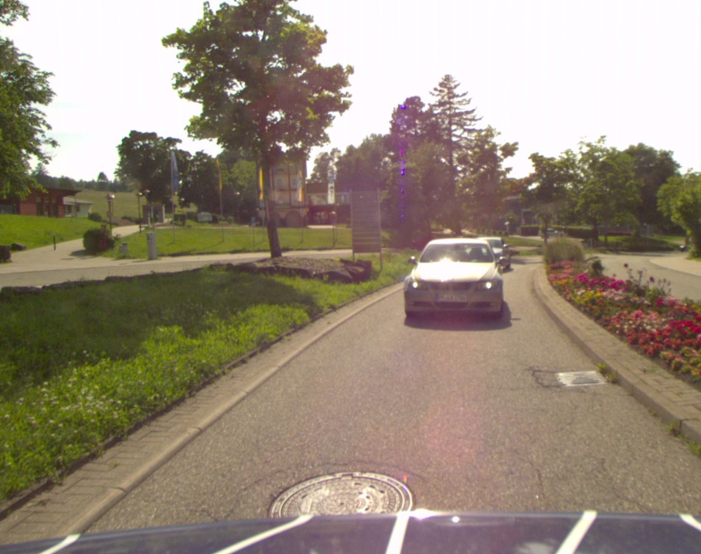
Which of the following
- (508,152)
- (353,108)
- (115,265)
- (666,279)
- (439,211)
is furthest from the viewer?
(439,211)

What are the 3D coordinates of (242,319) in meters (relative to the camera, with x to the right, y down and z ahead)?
(-1.62, 0.65, 8.86)

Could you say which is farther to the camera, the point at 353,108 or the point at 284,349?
the point at 353,108

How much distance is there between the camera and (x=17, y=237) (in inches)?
1566

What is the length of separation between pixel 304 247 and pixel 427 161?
2240cm

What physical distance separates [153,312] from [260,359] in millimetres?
2241

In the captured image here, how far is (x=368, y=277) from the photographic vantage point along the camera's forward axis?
16.0 meters

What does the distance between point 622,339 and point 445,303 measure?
3578 millimetres

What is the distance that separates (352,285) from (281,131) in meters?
5.04

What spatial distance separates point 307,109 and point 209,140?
2.79 metres

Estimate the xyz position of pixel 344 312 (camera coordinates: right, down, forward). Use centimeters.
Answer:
(-6, 71, 1136)

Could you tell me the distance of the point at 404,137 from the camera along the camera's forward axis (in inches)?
2970

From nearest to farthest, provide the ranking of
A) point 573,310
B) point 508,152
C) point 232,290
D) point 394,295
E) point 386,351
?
point 386,351 < point 573,310 < point 232,290 < point 394,295 < point 508,152

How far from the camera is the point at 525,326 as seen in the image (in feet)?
31.2

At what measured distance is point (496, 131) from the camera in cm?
3801

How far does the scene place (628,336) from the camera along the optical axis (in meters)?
7.13

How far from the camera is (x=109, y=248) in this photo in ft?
115

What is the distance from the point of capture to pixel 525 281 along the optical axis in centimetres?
1801

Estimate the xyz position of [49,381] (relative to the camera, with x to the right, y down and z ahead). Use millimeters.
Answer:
(-2609, 902, 5236)

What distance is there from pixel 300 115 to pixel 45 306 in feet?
25.4

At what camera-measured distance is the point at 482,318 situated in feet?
34.2

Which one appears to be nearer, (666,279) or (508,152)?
(666,279)

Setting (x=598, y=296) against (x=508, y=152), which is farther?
(x=508, y=152)
